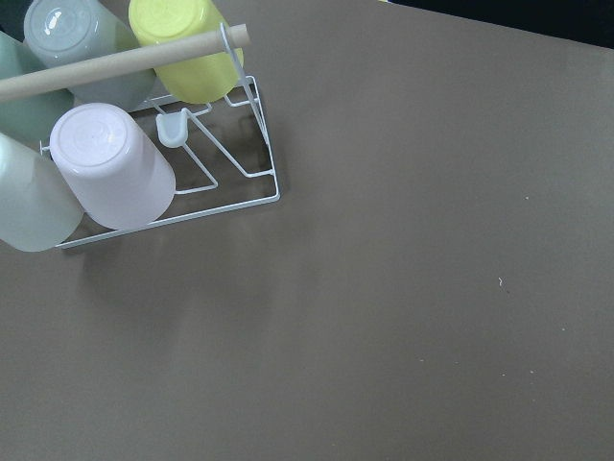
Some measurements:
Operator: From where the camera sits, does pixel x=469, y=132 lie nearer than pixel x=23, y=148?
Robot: No.
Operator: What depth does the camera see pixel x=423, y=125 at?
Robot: Depth: 0.448 meters.
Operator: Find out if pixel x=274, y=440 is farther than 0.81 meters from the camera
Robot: No.
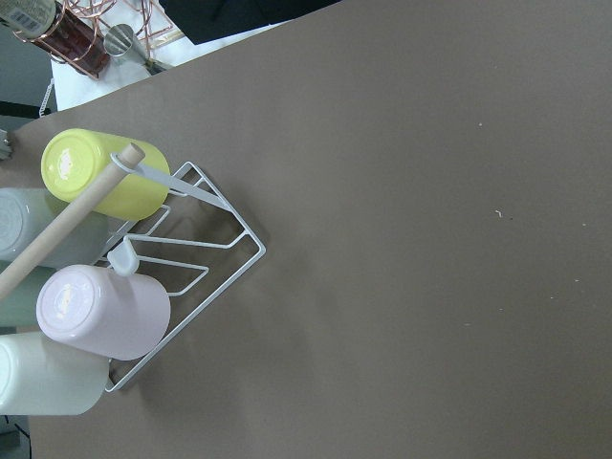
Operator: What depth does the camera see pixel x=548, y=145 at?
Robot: Depth: 0.400 meters.
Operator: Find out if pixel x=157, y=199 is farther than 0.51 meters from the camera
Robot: No.
